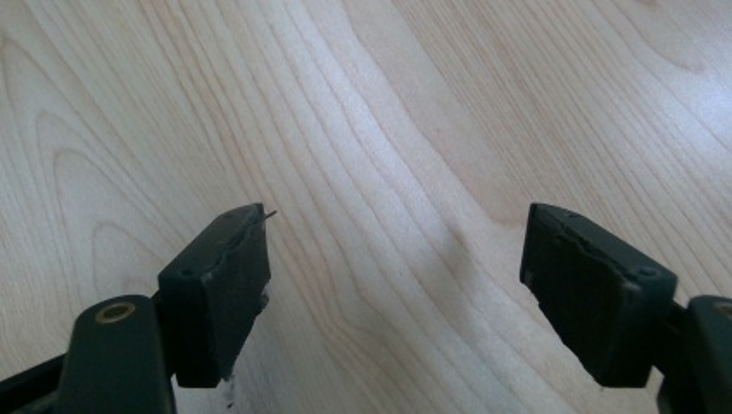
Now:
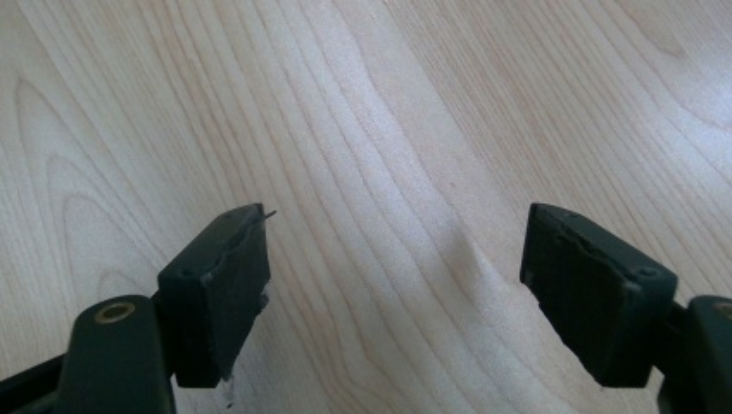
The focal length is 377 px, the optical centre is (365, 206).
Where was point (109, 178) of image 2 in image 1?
[99, 133]
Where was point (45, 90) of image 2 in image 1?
[30, 49]
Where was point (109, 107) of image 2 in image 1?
[96, 64]
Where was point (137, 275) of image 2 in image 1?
[130, 225]
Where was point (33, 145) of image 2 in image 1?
[21, 103]
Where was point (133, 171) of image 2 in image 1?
[123, 126]
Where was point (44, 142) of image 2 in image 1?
[31, 99]
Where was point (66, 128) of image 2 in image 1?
[53, 85]
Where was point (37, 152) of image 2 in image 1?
[24, 110]
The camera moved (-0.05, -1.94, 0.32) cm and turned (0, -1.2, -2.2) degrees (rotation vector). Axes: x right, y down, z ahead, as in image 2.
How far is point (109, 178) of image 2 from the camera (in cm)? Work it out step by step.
Same point in image 1: (99, 133)
Lens distortion: small
With the camera's turn undone = (99, 133) rotated by (0, 1.2, 2.2) degrees = (114, 124)
Parallax in y = 124 - 178 = -54 px
Pixels from centre = 124 - 206 = -82 px
Depth = (focal length * move down - pixels from centre * move ahead) / parallax = (377 * (-1.94) - (-82) * 0.32) / (-54) = (-731.38 - (-26.24)) / (-54) = -705.14 / (-54) = 13.1 cm
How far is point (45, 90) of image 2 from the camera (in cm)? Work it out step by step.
Same point in image 1: (30, 49)
Lens distortion: small
With the camera's turn undone = (30, 49) rotated by (0, 1.2, 2.2) degrees = (50, 39)
Parallax in y = 39 - 90 = -51 px
Pixels from centre = 39 - 206 = -167 px
Depth = (focal length * move down - pixels from centre * move ahead) / parallax = (377 * (-1.94) - (-167) * 0.32) / (-51) = (-731.38 - (-53.44)) / (-51) = -677.94 / (-51) = 13.3 cm
